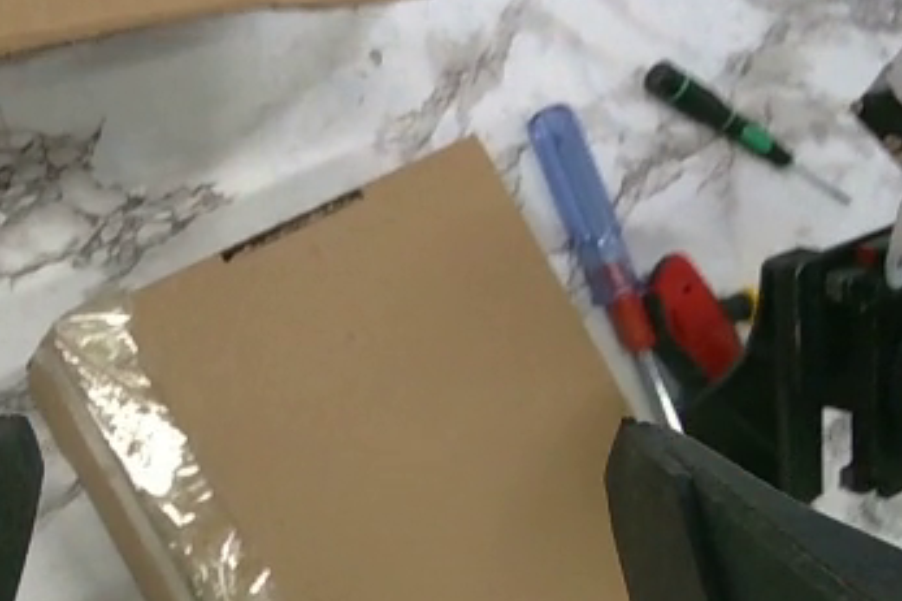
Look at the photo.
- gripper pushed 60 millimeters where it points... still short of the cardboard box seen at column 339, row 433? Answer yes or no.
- yes
